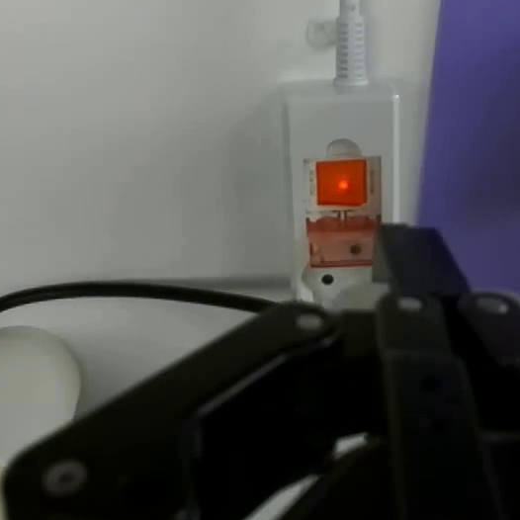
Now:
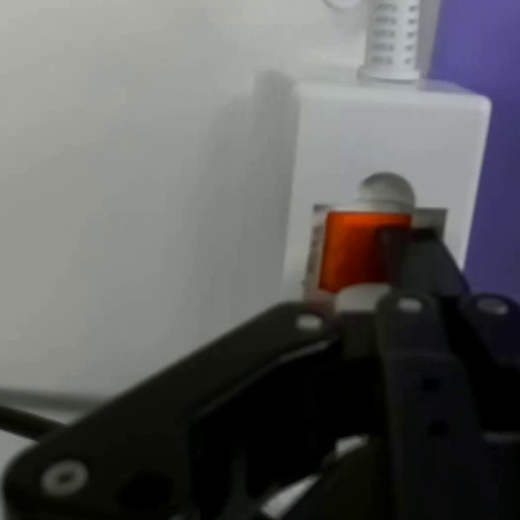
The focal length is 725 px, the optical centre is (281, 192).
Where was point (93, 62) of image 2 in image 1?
[249, 72]
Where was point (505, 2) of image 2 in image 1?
[501, 32]
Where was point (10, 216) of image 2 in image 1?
[188, 172]
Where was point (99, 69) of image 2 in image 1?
[253, 76]
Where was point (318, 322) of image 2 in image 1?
on the gripper
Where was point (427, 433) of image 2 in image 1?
on the gripper
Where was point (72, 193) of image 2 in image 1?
[231, 155]
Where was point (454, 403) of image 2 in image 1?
on the gripper
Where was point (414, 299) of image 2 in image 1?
on the gripper
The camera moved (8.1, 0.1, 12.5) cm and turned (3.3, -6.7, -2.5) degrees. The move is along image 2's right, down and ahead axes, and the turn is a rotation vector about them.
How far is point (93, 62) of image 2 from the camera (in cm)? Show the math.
Match in image 1: (249, 72)
Lens distortion: small
Without the rotation = (249, 72) rotated by (-3.3, 6.7, 2.5) degrees = (338, 115)
Shift in x = 338 - 93 = 245 px
Pixels from centre = 338 - 281 = 57 px
Depth = (focal length × move right - pixels from centre × move ahead) / shift = (725 × 8.1 - 57 × 12.5) / 245 = (5872.5 - 712.5) / 245 = 5160 / 245 = 21.1 cm
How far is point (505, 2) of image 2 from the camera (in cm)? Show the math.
Match in image 1: (501, 32)
Lens distortion: small
Without the rotation = (501, 32) rotated by (-3.3, 6.7, 2.5) degrees = (601, 81)
Shift in x = 601 - 505 = 96 px
Pixels from centre = 601 - 281 = 320 px
Depth = (focal length × move right - pixels from centre × move ahead) / shift = (725 × 8.1 - 320 × 12.5) / 96 = (5872.5 - 4000) / 96 = 1872.5 / 96 = 19.5 cm
